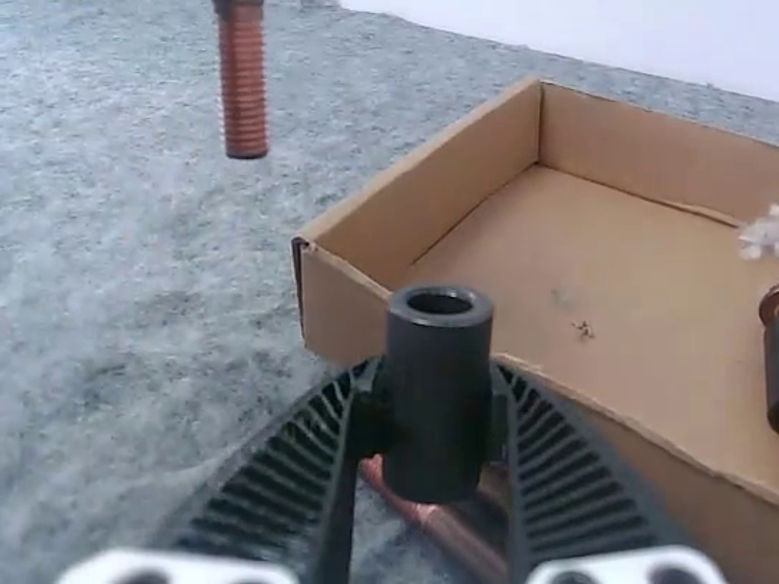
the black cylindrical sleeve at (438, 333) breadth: 0.017m
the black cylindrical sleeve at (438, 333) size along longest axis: 0.037m
